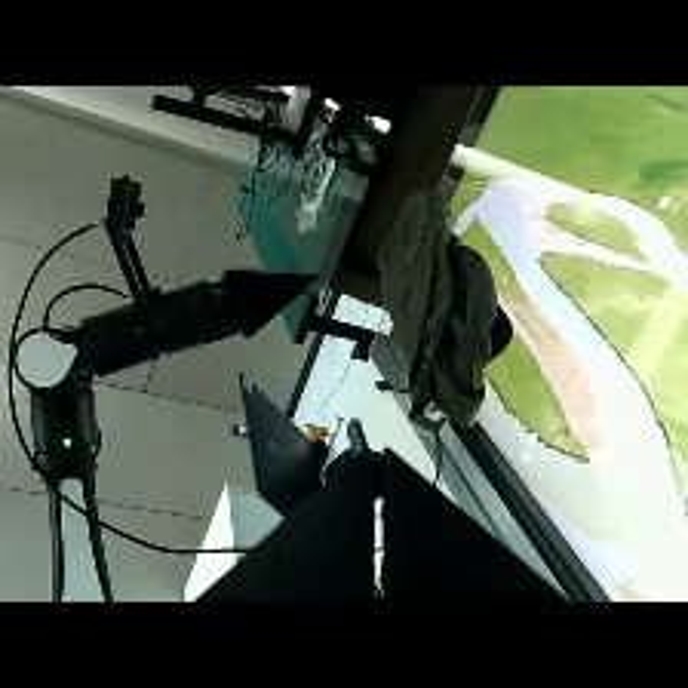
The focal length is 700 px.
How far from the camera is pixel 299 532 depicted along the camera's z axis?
12.0cm

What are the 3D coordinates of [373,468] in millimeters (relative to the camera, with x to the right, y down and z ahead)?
(16, 19, 151)

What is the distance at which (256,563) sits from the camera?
10.9 cm

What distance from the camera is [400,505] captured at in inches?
5.21

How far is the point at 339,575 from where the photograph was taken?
0.107 meters

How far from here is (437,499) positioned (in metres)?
0.135

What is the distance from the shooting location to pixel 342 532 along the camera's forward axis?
12.0 centimetres

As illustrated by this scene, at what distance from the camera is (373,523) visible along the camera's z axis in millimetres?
136

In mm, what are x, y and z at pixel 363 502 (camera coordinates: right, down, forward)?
(12, 23, 133)

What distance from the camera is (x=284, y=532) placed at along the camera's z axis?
120mm

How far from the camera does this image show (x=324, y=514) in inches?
5.00
